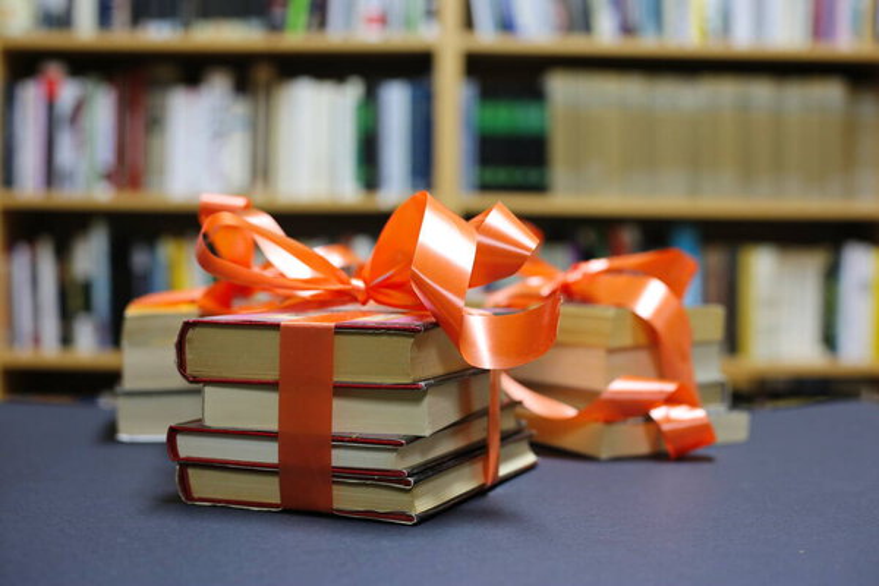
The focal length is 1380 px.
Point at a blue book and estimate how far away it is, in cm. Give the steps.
Pixel: (470, 136)
Endpoints: (469, 192), (470, 78)
Apparent size = √((470 - 469)² + (192 - 78)²) = 114 px
Physical size ≈ 17.9 cm
Depth = focal length × physical size / apparent size = 1380 × 17.9 / 114 = 216.7 cm
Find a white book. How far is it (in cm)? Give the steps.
Pixel: (101, 282)
Endpoints: (98, 220), (104, 347)
Apparent size = √((104 - 98)² + (347 - 220)²) = 127 px
Physical size ≈ 20.6 cm
Depth = focal length × physical size / apparent size = 1380 × 20.6 / 127 = 223.8 cm
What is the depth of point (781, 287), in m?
2.245
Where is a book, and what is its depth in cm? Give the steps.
Pixel: (359, 487)
Endpoints: (180, 495), (535, 463)
Apparent size = √((535 - 180)² + (495 - 463)²) = 356 px
Physical size ≈ 22.8 cm
Depth = focal length × physical size / apparent size = 1380 × 22.8 / 356 = 88.4 cm
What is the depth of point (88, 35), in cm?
216.3
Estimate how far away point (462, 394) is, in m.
0.904
